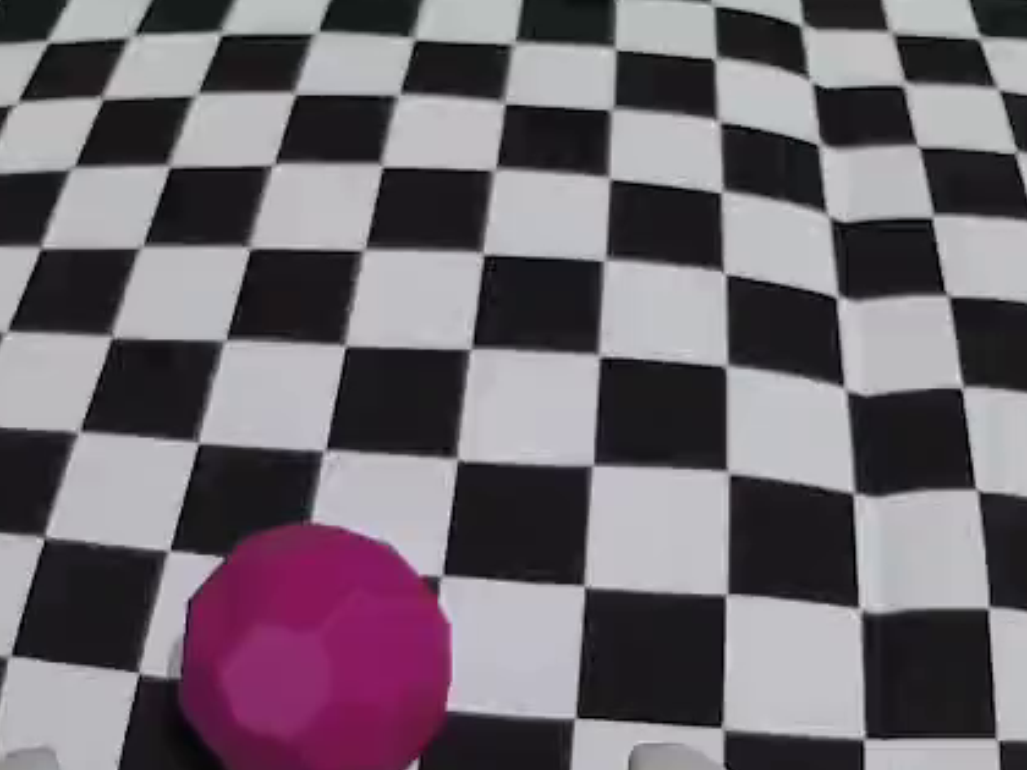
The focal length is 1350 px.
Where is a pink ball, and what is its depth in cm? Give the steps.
Pixel: (316, 639)
Edge pixels: (209, 744), (419, 580)
Apparent size = sqrt((419 - 209)**2 + (744 - 580)**2) = 266 px
Actual size ~ 3.2 cm
Distance from the camera = focal length * actual size / apparent size = 1350 * 3.2 / 266 = 16.2 cm
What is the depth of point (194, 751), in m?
0.175
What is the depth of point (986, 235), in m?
0.223
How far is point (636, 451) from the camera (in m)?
0.200
